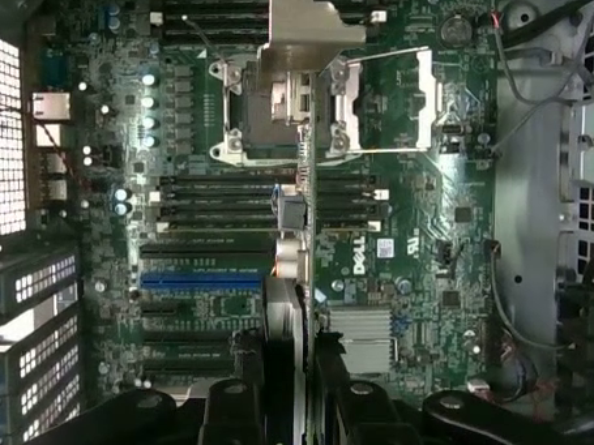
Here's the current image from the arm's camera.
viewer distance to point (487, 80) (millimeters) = 351
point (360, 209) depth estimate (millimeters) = 351
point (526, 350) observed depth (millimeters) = 374
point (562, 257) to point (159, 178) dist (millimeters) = 288
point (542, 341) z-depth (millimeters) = 384
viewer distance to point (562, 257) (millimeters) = 381
